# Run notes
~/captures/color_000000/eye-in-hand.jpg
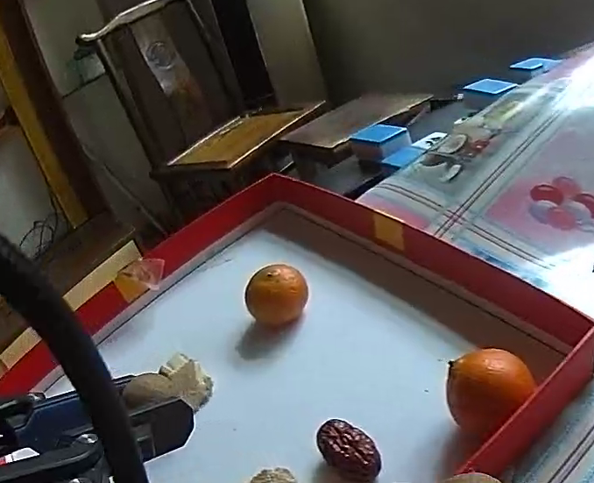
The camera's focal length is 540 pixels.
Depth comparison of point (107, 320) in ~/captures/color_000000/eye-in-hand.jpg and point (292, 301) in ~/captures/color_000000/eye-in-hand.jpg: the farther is point (107, 320) in ~/captures/color_000000/eye-in-hand.jpg.
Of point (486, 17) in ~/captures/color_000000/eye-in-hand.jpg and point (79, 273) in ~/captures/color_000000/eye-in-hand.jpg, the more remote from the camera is point (79, 273) in ~/captures/color_000000/eye-in-hand.jpg.
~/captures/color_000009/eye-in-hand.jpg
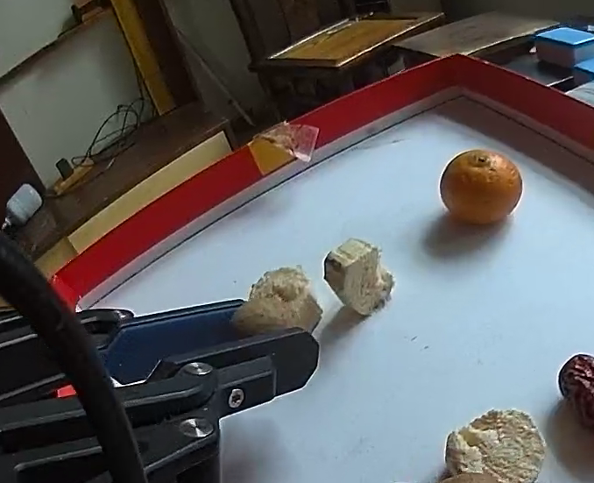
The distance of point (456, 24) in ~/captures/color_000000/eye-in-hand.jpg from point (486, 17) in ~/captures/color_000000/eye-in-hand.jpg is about 0.12 m.
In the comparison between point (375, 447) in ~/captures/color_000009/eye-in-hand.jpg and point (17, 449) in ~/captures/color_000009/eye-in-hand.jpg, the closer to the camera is point (17, 449) in ~/captures/color_000009/eye-in-hand.jpg.
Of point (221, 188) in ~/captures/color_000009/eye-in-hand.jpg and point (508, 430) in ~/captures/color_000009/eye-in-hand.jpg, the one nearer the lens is point (508, 430) in ~/captures/color_000009/eye-in-hand.jpg.
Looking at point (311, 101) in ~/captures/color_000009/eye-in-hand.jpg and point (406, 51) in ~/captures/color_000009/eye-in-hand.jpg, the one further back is point (311, 101) in ~/captures/color_000009/eye-in-hand.jpg.
